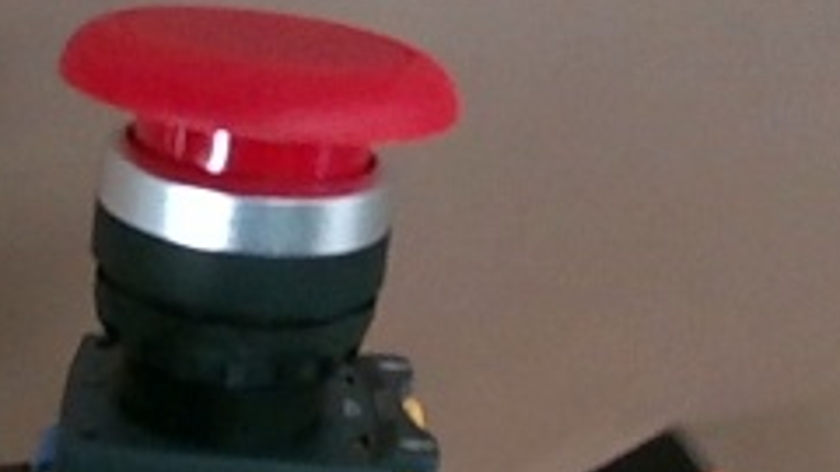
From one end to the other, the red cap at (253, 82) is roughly 3.5 cm.
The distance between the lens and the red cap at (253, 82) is 12.0 cm.
